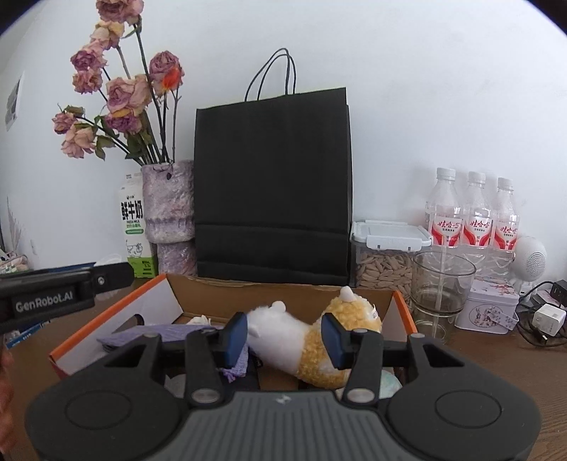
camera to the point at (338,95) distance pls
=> 29.3 cm.
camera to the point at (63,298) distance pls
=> 9.4 cm.
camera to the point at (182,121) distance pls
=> 49.1 cm.
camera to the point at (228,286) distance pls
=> 34.9 cm.
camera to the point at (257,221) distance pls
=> 39.5 cm.
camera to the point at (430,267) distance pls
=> 31.6 cm.
